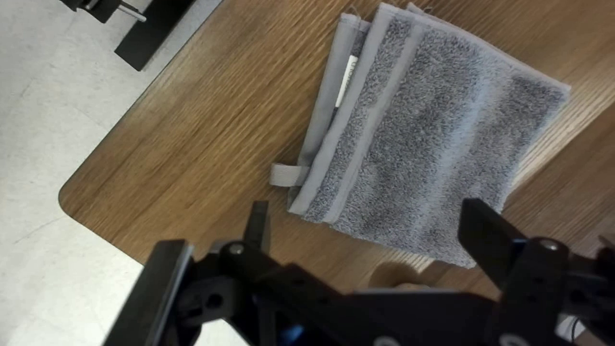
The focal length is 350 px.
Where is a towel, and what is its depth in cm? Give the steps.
Location: (427, 134)
Edge pixels: (387, 246), (480, 38)
Size in pixels = sqrt((480 - 387)**2 + (246 - 38)**2) = 228 px
True size ~ 18.4 cm
Depth = focal length * true size / size in pixels = 350 * 18.4 / 228 = 28.2 cm
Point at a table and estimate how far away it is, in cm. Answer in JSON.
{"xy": [191, 125], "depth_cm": 27.3}
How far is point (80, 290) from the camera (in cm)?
104.8
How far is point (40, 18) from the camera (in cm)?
84.2
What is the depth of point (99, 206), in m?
0.28
